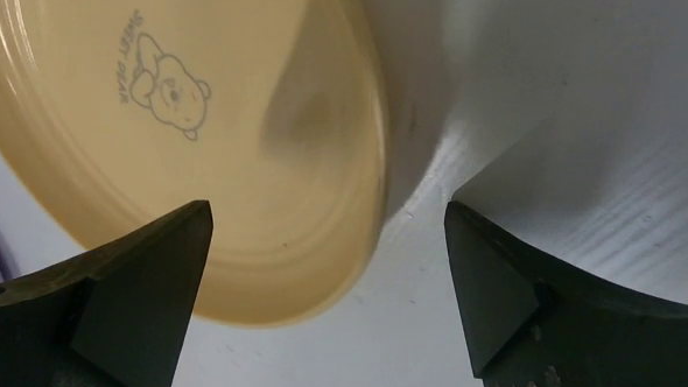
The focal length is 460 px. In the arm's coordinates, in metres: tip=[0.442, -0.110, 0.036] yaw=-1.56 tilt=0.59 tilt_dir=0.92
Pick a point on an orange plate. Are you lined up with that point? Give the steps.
Orange plate: pixel (168, 51)
Going straight down, the gripper lands at: (341, 196)
Offset right in the picture ~ -0.072 m
Offset up in the picture ~ 0.041 m
Picture right, in the arm's axes = (cos(yaw), sin(yaw)) = (cos(-1.56), sin(-1.56)) = (0.011, -1.000)
Picture up, in the arm's axes = (-sin(yaw), cos(yaw)) = (1.000, 0.011)
Move = offset right * picture right + offset up * picture up = -0.072 * (0.011, -1.000) + 0.041 * (1.000, 0.011) = (0.040, 0.072) m
New position = tip + move = (0.442, -0.110) + (0.040, 0.072) = (0.482, -0.038) m
Length of the move = sqrt(0.040**2 + 0.072**2) = 0.082 m
Lined up (within 0.02 m)? 0.082 >= 0.02, so no
